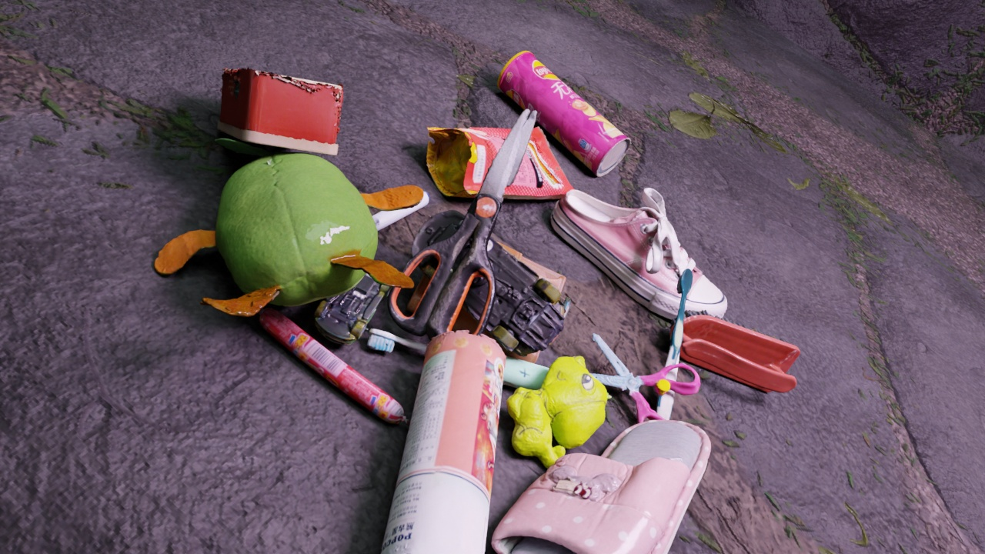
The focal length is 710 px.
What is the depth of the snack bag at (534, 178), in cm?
87.3
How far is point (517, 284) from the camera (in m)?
0.61
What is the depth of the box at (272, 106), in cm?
67.2
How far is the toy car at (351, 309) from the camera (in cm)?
60.9
